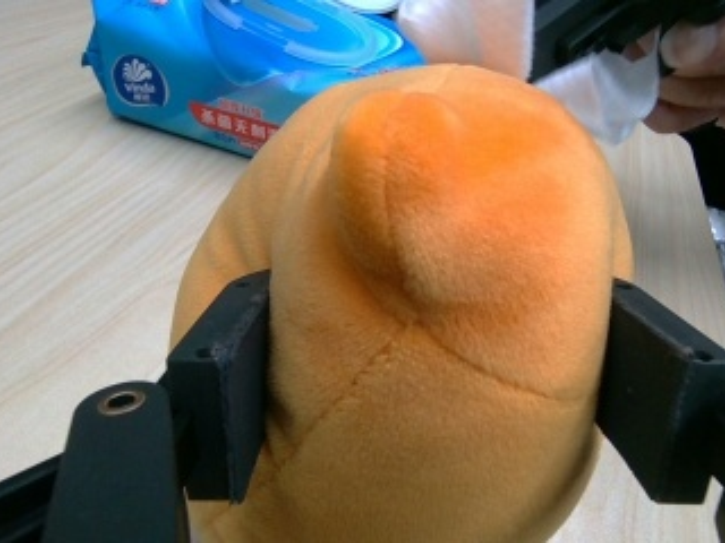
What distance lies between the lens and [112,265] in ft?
0.700

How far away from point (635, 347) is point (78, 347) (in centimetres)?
18.3

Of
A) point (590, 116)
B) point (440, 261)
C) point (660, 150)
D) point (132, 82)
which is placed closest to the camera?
point (440, 261)

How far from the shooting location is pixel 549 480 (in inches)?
2.86

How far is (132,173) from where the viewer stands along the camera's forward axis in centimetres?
26.2

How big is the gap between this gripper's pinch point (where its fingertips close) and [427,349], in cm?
4.4

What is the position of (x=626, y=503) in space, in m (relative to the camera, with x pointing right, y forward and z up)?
(0.091, 0.164, -0.080)

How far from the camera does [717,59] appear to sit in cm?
16.3

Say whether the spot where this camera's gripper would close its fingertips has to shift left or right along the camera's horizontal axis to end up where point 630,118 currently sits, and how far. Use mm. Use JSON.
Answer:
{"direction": "right", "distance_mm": 76}

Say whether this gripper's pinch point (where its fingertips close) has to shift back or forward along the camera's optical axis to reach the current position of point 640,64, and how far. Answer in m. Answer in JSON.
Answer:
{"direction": "forward", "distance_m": 0.048}

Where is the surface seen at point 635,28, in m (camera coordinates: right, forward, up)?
(0.085, 0.148, 0.076)

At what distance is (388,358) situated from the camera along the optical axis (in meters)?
0.070

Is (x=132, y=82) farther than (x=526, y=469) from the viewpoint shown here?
Yes

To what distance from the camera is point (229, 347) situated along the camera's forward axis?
6.9 centimetres

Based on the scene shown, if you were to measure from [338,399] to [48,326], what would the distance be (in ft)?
0.533

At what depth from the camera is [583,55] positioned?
147mm

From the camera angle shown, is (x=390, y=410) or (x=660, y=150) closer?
(x=390, y=410)

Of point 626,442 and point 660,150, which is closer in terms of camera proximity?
point 626,442

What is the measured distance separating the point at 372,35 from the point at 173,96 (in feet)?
0.393

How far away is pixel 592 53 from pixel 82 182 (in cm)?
23.7

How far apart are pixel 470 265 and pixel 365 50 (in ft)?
0.796

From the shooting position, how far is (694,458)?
0.214 ft

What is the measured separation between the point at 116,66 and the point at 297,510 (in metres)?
0.270

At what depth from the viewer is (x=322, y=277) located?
73mm

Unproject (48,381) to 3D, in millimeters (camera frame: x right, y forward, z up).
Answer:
(-108, 172, -38)

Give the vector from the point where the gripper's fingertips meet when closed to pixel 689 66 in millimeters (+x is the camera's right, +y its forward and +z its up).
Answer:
(97, 50, 77)

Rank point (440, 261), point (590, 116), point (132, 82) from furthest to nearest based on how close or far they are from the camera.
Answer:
point (132, 82), point (590, 116), point (440, 261)
